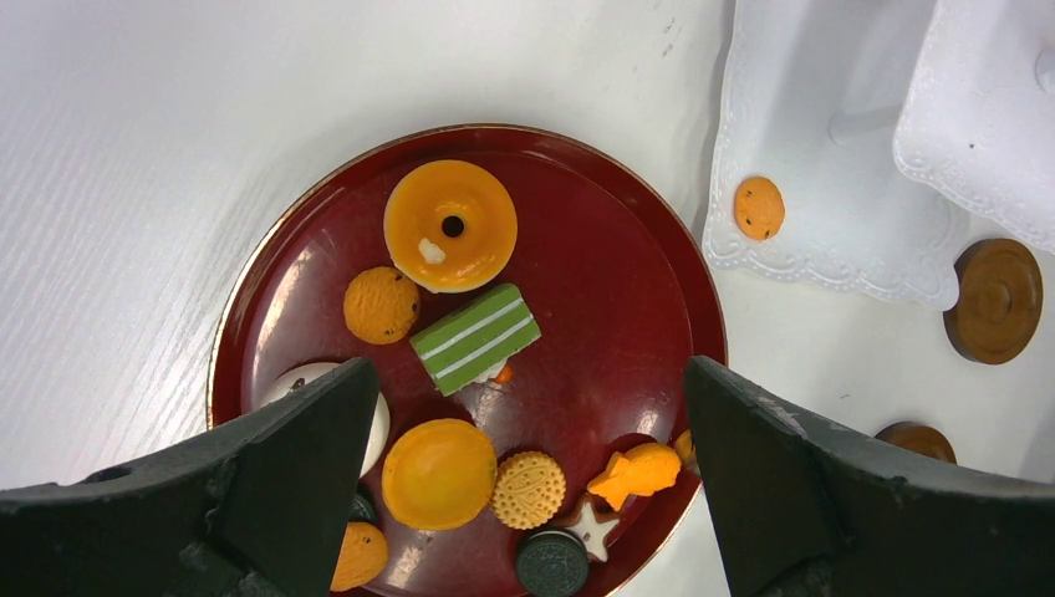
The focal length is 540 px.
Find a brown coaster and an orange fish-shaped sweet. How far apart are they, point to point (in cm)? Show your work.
Brown coaster: at (994, 316), depth ~ 46.1 cm
Orange fish-shaped sweet: at (638, 473), depth ~ 34.6 cm
Gap in the image plane ~ 34.6 cm
Depth gap = 46.1 - 34.6 = 11.5 cm
Total distance = sqrt(gap in the image plane**2 + depth gap**2) = sqrt(34.6**2 + 11.5**2) = 36.5 cm
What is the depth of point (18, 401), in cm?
25.4
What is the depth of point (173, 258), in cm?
27.0
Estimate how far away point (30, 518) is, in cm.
4.6
